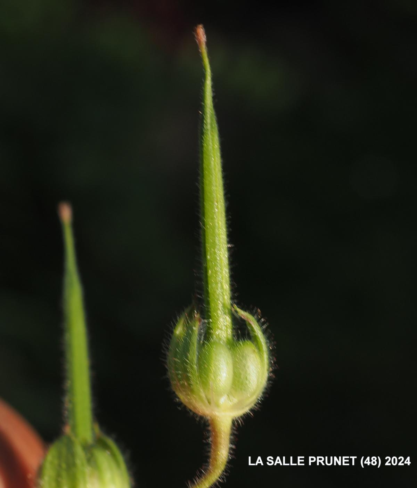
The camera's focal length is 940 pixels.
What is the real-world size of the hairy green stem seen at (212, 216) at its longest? 1.5 centimeters
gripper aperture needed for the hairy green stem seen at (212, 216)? 0.1 centimeters
